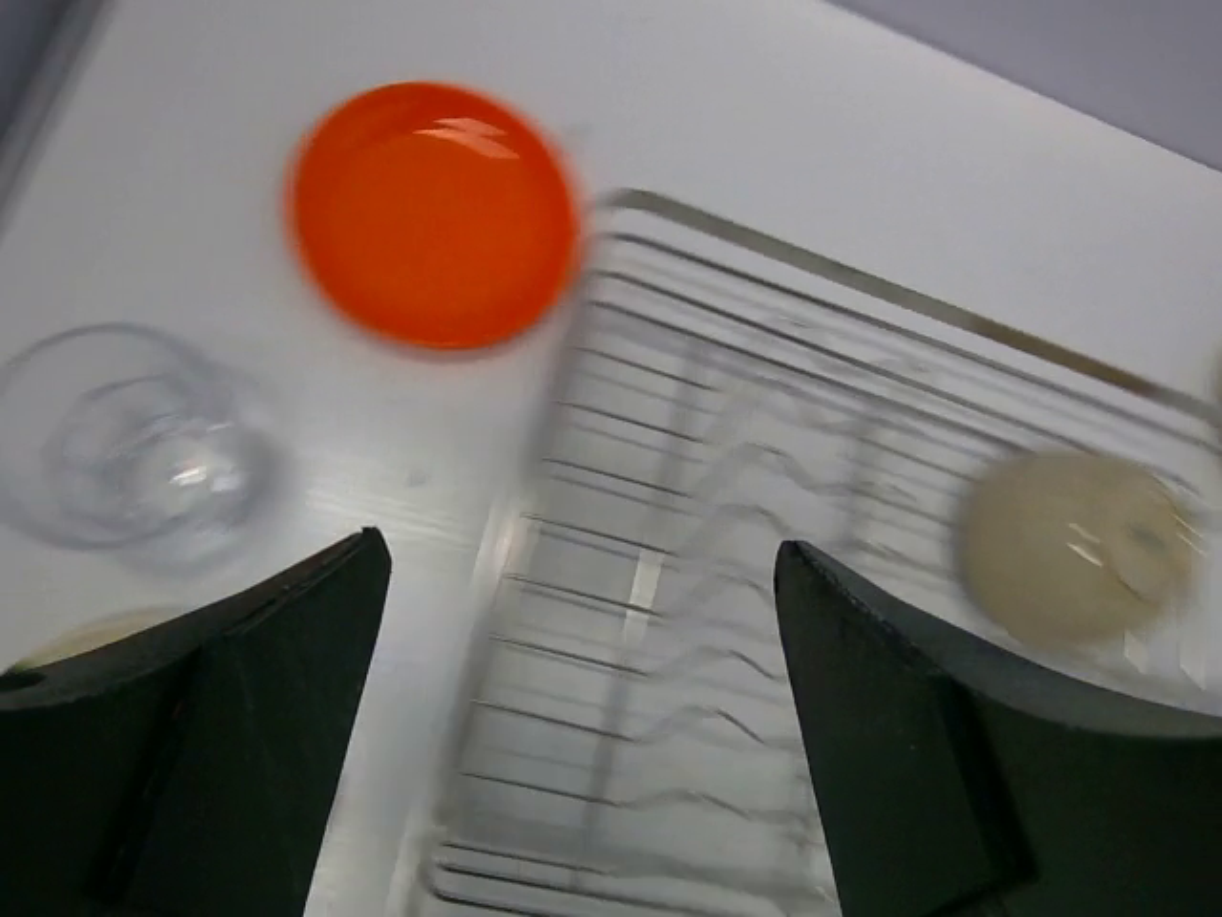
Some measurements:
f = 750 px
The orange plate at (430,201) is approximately 5.8 inches in width.
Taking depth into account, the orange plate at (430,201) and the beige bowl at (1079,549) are 14.9 inches apart.
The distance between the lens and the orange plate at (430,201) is 15.7 inches.
